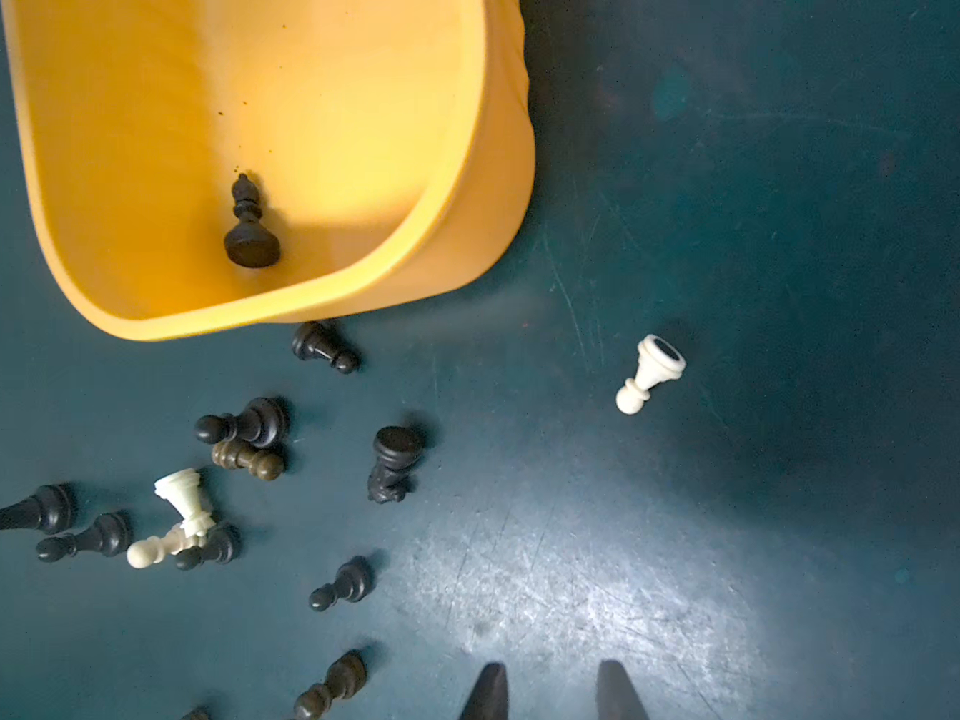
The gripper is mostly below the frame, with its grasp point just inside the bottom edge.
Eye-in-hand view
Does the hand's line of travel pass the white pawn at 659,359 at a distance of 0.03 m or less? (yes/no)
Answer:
no
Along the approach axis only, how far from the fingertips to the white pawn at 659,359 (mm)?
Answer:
Approx. 82 mm.
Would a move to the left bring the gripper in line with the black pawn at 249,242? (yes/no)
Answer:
yes
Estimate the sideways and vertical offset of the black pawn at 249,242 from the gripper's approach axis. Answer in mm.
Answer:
Left 118 mm; up 62 mm.
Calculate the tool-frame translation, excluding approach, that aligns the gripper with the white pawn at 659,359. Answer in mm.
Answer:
Right 38 mm; up 37 mm.
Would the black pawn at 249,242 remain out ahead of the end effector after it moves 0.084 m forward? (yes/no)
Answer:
yes
